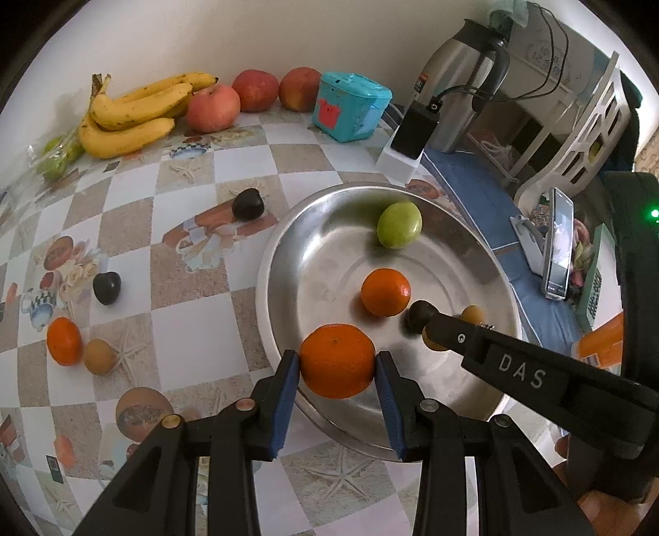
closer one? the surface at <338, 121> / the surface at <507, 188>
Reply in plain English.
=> Looks like the surface at <338, 121>.
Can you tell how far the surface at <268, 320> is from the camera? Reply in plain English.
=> Around 14.5 cm.
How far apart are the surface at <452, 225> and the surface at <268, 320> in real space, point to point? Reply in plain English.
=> Best guess: 20.5 cm.
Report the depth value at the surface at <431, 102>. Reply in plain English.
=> 21.1 cm, roughly.
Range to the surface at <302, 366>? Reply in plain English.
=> Roughly 11.7 cm from the viewpoint.
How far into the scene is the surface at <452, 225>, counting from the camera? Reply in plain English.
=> Estimated at 23.8 cm.
